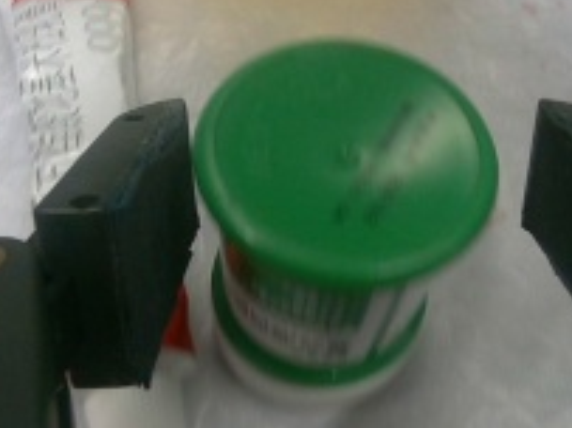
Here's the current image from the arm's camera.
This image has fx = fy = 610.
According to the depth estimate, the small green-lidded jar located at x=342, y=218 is 64 mm from the camera.
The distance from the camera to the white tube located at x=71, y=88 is 132 mm.
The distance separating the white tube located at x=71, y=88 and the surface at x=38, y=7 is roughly 34 mm.
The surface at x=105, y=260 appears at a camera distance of 65 mm.
